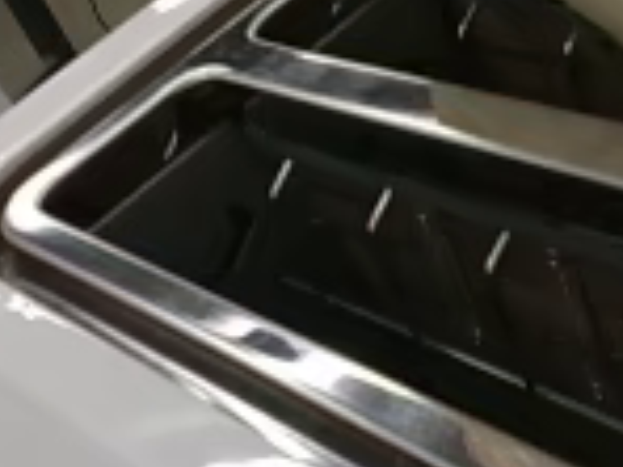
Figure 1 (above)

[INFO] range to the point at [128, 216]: 21.7cm
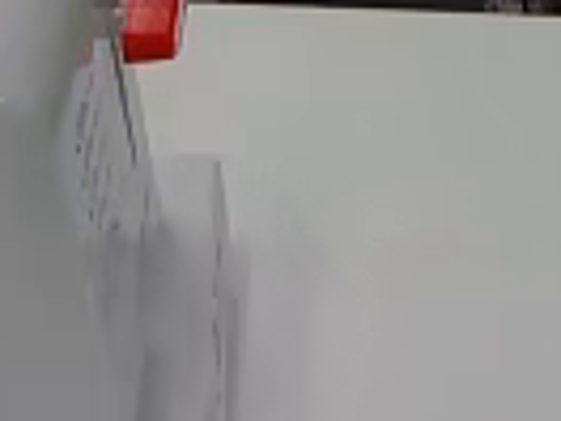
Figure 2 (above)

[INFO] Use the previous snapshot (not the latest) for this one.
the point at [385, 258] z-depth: 20.6cm
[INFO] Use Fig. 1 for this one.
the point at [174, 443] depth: 14.6cm
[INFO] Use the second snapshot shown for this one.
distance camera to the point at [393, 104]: 71.9cm
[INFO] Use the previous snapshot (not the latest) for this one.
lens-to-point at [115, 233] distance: 21.5cm
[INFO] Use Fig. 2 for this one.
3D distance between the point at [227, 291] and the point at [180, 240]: 5.1cm
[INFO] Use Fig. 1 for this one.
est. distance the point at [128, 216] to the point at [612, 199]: 9.0cm
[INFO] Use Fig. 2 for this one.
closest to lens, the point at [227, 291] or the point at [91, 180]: The point at [91, 180]
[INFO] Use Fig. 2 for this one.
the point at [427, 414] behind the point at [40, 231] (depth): 18.1cm
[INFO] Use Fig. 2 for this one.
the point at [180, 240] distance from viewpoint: 57.4cm
